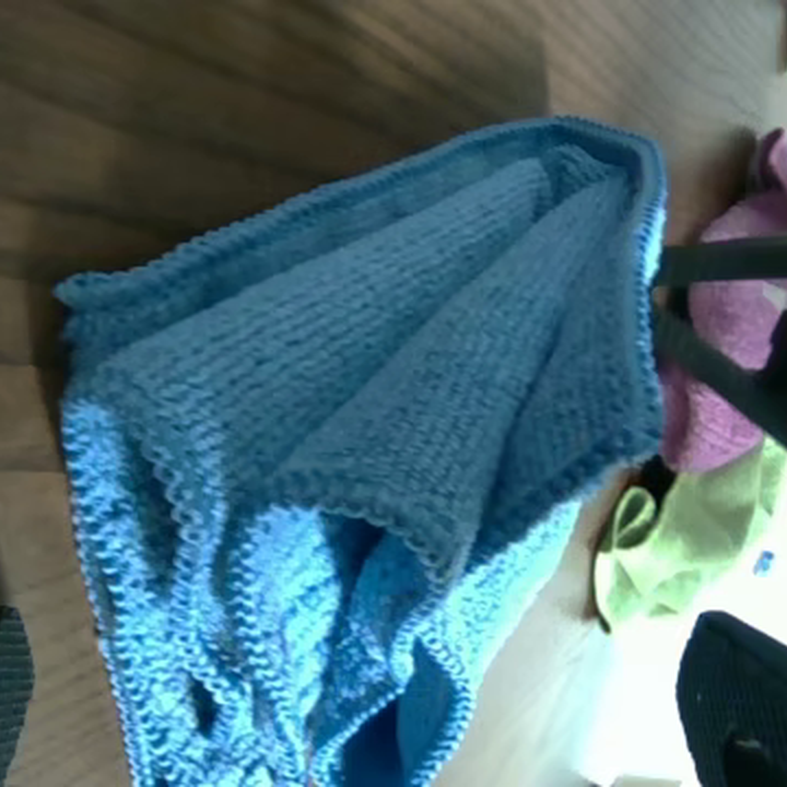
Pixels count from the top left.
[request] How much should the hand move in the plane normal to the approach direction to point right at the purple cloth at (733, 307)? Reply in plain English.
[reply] Move 18.7 centimetres to the right and 4.1 centimetres down.
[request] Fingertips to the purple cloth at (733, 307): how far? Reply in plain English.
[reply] That's about 32.1 centimetres.
